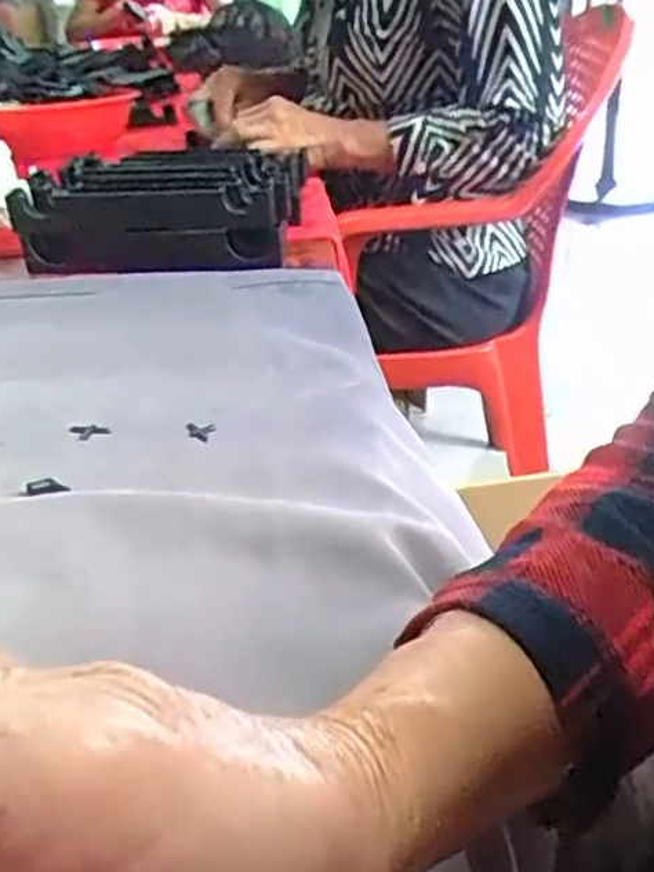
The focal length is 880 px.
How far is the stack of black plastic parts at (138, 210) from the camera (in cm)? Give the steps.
Endpoints: (8, 214), (298, 206)
Real span ~ 22.8 cm
Span in pixels = sqrt((298 - 8)**2 + (214 - 206)**2) = 290 px
Distance from the camera = focal length * real span / span in pixels = 880 * 22.8 / 290 = 69.2 cm
